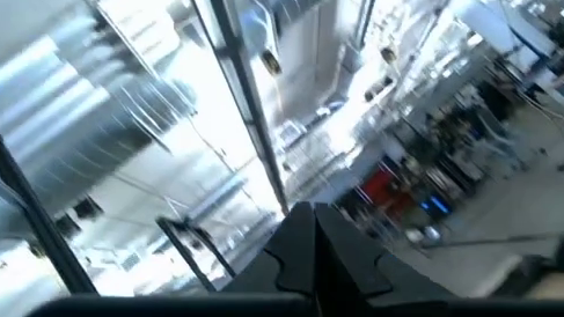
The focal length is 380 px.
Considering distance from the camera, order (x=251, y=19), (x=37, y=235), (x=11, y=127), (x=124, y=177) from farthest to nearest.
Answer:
(x=124, y=177) > (x=251, y=19) > (x=11, y=127) > (x=37, y=235)

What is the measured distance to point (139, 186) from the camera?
378.3 centimetres

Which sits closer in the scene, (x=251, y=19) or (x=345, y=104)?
(x=251, y=19)

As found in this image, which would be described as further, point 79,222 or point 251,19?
point 79,222

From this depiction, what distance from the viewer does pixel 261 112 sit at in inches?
124.85

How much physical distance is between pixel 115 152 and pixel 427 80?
4.420m

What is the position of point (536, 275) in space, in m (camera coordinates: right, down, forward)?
(0.480, 0.221, 0.706)

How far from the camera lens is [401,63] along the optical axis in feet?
15.924

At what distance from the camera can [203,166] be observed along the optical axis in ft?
13.549

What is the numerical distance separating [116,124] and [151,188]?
4.211 feet

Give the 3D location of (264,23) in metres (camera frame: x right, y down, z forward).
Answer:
(-0.125, -0.976, 2.710)

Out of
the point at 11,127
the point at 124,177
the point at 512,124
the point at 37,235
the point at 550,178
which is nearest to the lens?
the point at 37,235

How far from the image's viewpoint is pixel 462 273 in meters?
4.223

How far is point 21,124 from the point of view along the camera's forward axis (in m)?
2.287

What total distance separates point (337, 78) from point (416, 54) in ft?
3.827

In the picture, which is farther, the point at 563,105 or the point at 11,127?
the point at 563,105

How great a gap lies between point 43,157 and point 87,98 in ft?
1.763

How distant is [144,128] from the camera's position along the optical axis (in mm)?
2843

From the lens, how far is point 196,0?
1978 millimetres

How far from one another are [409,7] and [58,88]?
11.760 ft

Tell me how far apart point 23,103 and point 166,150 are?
1.425 m

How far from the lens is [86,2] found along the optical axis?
204.1cm

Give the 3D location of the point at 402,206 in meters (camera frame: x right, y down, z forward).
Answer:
(1.705, 0.679, 5.327)
